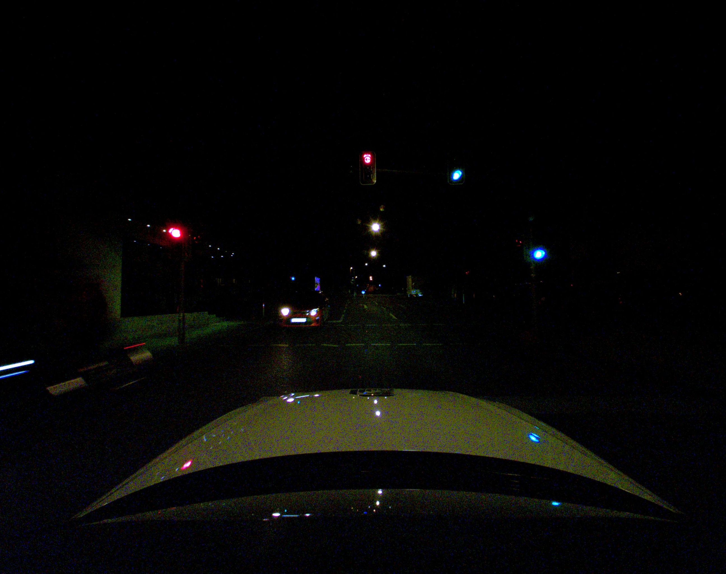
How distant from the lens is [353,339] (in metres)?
8.03

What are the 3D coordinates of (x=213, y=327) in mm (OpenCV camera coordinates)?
(-5909, 1578, 10359)

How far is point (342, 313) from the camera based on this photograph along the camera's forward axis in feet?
53.6

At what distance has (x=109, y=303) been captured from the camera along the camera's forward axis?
362 cm

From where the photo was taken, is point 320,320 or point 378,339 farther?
point 320,320

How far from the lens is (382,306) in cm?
2208

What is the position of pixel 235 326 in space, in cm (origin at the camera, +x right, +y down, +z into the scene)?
(-529, 161, 1088)

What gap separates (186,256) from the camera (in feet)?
25.7

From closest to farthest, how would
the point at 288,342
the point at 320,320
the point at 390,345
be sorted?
the point at 390,345
the point at 288,342
the point at 320,320

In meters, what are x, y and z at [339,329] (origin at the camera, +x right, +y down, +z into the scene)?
(-1.08, 1.64, 10.31)

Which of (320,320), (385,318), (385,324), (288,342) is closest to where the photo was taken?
(288,342)

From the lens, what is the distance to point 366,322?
480 inches

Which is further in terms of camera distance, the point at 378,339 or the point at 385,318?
the point at 385,318

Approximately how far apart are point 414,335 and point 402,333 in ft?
1.33

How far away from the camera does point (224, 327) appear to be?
10383mm

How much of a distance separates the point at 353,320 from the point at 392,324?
2445 mm

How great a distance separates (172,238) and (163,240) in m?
0.44

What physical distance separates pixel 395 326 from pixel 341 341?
10.5ft

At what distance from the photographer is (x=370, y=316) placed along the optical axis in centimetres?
1466

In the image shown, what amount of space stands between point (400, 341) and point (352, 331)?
2.44 meters

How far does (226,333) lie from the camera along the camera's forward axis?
9.30 meters

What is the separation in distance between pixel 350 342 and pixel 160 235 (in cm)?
653
